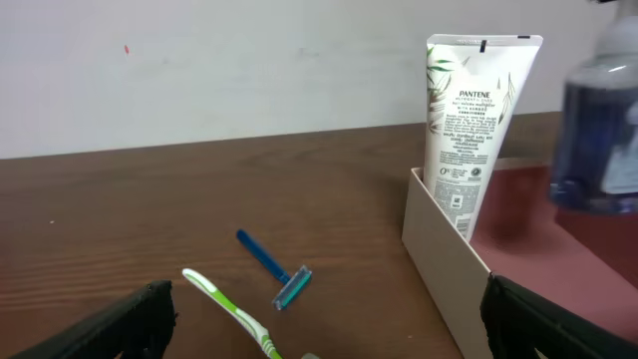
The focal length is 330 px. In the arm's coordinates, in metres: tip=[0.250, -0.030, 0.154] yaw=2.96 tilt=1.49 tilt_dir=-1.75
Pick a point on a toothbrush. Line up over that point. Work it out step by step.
Toothbrush: at (195, 278)
Going straight down, the gripper lands: below the image
Error right in the image ≈ -0.121 m
Error up in the image ≈ 0.151 m
Image right, in the arm's axes = (cos(yaw), sin(yaw)) = (cos(2.96), sin(2.96)) = (-0.984, 0.181)
Image up, in the arm's axes = (-sin(yaw), cos(yaw)) = (-0.181, -0.984)
Move = error right × image right + error up × image up = -0.121 × (-0.984, 0.181) + 0.151 × (-0.181, -0.984) = (0.092, -0.170) m
Target = tip + move = (0.250, -0.030) + (0.092, -0.170) = (0.342, -0.200) m
Length of the move = √(0.092² + (-0.170)²) = 0.193 m
Lined up before moving (within 0.02 m)? 0.193 ≥ 0.02, so no
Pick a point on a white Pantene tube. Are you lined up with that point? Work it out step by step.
White Pantene tube: at (479, 65)
Going straight down, the gripper lands: below the image
Error right in the image ≈ 0.112 m
Error up in the image ≈ 0.175 m
Image right, in the arm's axes = (cos(yaw), sin(yaw)) = (cos(2.96), sin(2.96)) = (-0.984, 0.181)
Image up, in the arm's axes = (-sin(yaw), cos(yaw)) = (-0.181, -0.984)
Move = error right × image right + error up × image up = 0.112 × (-0.984, 0.181) + 0.175 × (-0.181, -0.984) = (-0.142, -0.152) m
Target = tip + move = (0.250, -0.030) + (-0.142, -0.152) = (0.108, -0.182) m
Length of the move = √((-0.142)² + (-0.152)²) = 0.208 m
Lined up (within 0.02 m)? 0.208 ≥ 0.02, so no
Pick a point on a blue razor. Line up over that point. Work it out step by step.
Blue razor: at (295, 283)
Going straight down, the gripper lands: below the image
Error right in the image ≈ -0.026 m
Error up in the image ≈ 0.146 m
Image right, in the arm's axes = (cos(yaw), sin(yaw)) = (cos(2.96), sin(2.96)) = (-0.984, 0.181)
Image up, in the arm's axes = (-sin(yaw), cos(yaw)) = (-0.181, -0.984)
Move = error right × image right + error up × image up = -0.026 × (-0.984, 0.181) + 0.146 × (-0.181, -0.984) = (-0.001, -0.148) m
Target = tip + move = (0.250, -0.030) + (-0.001, -0.148) = (0.249, -0.178) m
Length of the move = √((-0.001)² + (-0.148)²) = 0.148 m
Lined up before moving (within 0.02 m)? 0.148 ≥ 0.02, so no
